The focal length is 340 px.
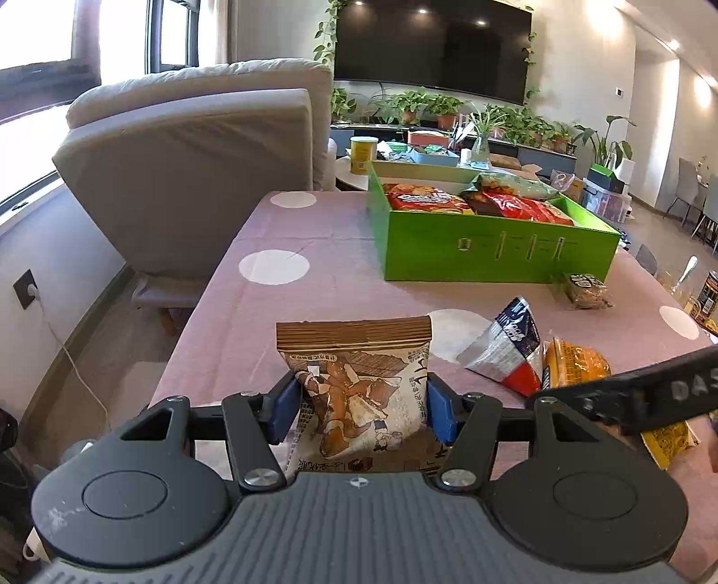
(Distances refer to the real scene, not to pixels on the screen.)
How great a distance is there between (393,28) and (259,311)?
2683 mm

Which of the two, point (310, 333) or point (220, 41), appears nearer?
point (310, 333)

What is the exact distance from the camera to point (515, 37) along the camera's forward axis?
6.391ft

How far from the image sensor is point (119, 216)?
604mm

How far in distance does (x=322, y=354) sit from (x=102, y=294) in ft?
4.26

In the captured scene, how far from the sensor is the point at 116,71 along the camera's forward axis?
3.212ft

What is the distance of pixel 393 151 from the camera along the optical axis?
3.955ft

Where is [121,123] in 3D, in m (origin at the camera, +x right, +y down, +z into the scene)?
(-0.435, -0.325, 0.435)

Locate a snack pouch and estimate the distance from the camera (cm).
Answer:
(355, 382), 14.2 cm

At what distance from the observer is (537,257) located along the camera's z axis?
314mm

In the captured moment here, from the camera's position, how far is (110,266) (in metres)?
1.07

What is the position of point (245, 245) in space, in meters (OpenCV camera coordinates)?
(-0.132, -0.065, 0.371)

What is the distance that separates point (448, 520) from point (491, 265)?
302 mm

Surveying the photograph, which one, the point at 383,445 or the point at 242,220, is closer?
the point at 383,445

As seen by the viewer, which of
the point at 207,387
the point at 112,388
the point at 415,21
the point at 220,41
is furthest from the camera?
the point at 415,21

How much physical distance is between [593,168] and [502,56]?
1239 mm

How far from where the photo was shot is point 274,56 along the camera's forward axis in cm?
200.5

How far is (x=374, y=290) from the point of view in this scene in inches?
12.07
